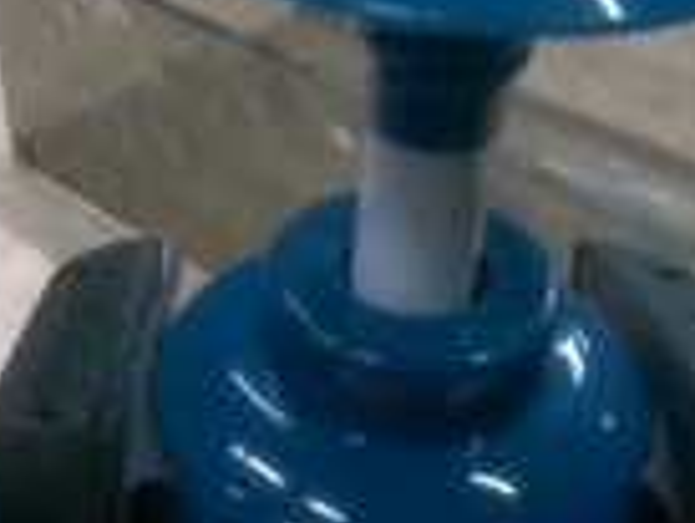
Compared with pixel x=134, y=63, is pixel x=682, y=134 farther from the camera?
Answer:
yes
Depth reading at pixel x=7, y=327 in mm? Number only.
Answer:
276
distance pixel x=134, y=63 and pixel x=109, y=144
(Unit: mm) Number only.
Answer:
34
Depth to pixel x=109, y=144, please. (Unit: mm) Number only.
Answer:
294
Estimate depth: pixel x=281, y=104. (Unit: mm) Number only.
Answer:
239
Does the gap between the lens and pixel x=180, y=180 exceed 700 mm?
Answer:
no
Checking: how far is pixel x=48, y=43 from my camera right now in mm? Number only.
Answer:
288
